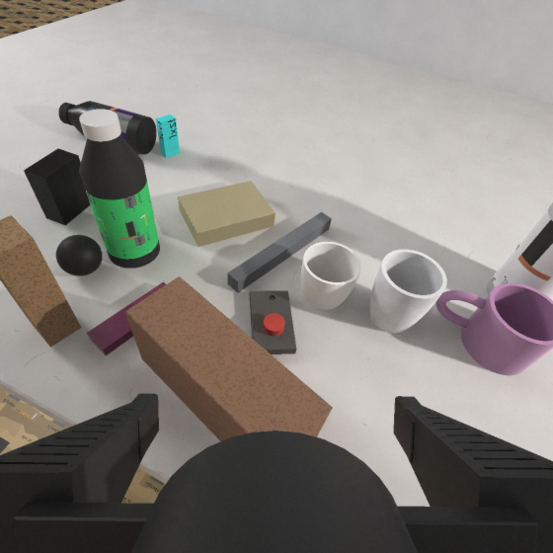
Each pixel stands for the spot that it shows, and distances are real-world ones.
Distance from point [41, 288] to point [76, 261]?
roughly 8 cm

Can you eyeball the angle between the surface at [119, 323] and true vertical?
roughly 90°

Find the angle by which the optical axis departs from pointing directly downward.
roughly 41°

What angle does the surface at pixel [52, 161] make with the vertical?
roughly 90°

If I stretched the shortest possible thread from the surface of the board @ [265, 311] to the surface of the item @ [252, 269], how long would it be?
roughly 1 cm

